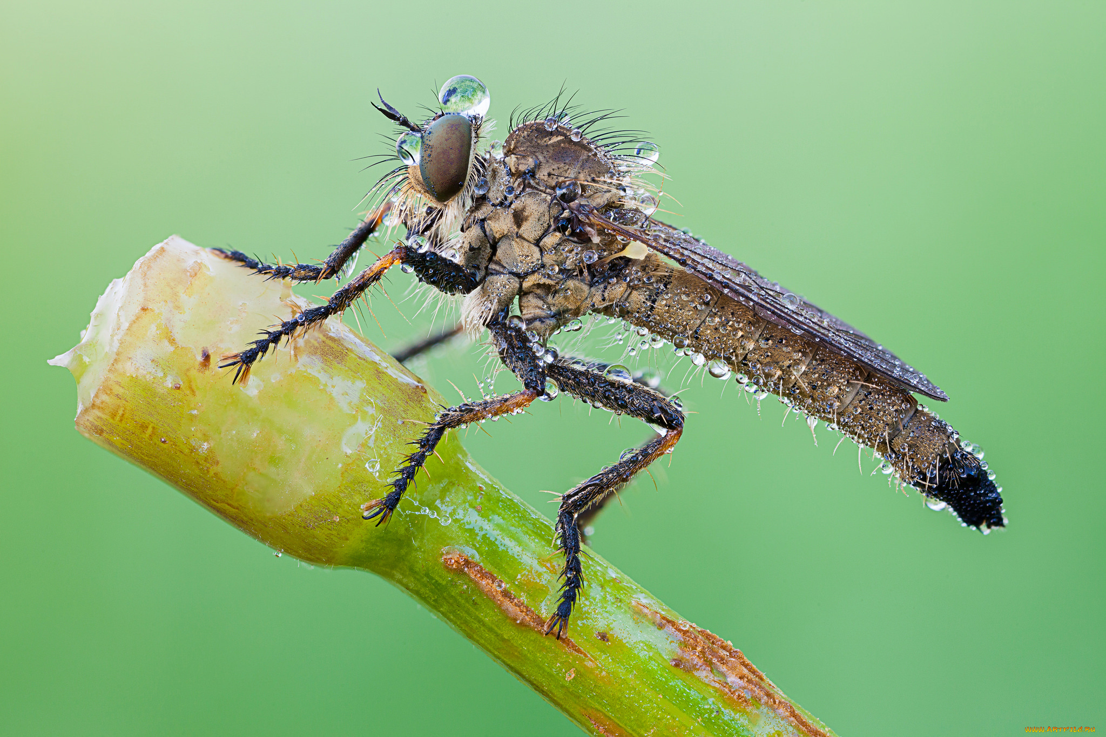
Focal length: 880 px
How far is the robber fly from me, looking through this camera in m? Digits only.
0.02

i need the depth for point column 752, row 379
(Unit: m) Digits only.
0.02

Point column 456, row 554 and the robber fly located at column 629, row 269: distance in m? Digits only.
0.01

